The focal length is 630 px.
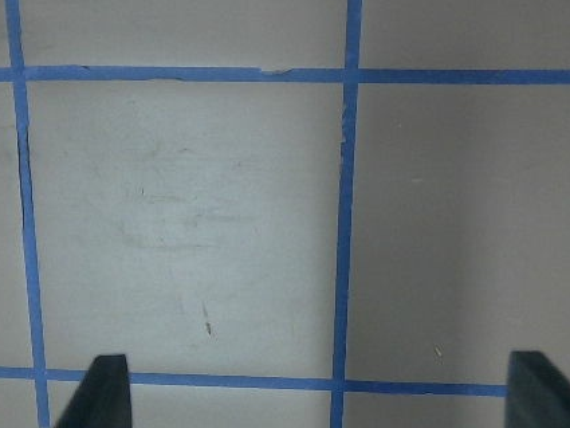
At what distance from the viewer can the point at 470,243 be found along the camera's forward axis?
0.46 metres

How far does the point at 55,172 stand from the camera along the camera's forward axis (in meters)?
0.46

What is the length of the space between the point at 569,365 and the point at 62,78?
43.3 cm

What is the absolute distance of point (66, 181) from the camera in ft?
1.52

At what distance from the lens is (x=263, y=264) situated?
1.550 feet

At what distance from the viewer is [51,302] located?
1.595 feet

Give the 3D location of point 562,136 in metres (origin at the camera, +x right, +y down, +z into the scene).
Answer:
(0.194, -0.055, 0.443)

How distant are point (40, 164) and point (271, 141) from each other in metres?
0.17

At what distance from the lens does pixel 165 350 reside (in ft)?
1.61

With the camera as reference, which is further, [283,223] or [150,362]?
[150,362]

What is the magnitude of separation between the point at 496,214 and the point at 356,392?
0.571 feet

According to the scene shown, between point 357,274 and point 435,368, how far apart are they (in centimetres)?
9.7

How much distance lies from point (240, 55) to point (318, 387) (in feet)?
0.85

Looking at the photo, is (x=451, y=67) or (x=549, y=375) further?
(x=451, y=67)

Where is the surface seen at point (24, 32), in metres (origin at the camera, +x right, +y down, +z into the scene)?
(-0.185, -0.129, 0.441)

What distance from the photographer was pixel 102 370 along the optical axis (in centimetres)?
13.3

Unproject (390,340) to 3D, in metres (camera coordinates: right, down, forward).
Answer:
(0.081, 0.096, 0.482)

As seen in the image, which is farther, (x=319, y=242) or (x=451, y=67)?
(x=319, y=242)

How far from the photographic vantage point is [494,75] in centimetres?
43.6

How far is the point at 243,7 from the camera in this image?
43.2 centimetres

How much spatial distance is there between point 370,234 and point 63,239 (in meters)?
0.23

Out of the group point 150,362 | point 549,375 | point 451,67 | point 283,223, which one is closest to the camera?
point 549,375

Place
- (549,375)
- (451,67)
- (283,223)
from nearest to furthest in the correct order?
(549,375) → (451,67) → (283,223)
